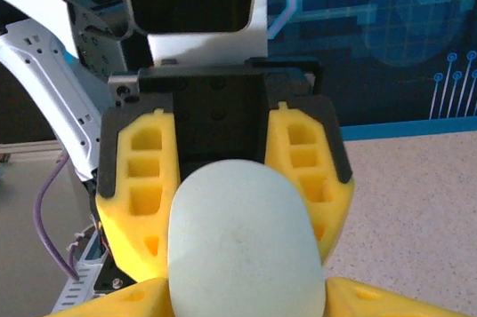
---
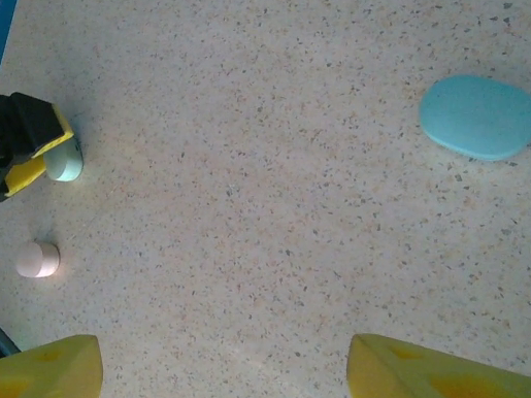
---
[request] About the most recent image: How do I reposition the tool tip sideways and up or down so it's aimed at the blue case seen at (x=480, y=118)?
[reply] Just 5.6 inches to the right and 0.7 inches up.
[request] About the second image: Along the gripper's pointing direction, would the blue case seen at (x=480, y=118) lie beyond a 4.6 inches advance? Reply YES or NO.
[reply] YES
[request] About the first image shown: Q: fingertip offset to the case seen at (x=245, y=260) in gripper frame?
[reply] That's 0.0 inches to the left, 0.6 inches up and 0.1 inches back.
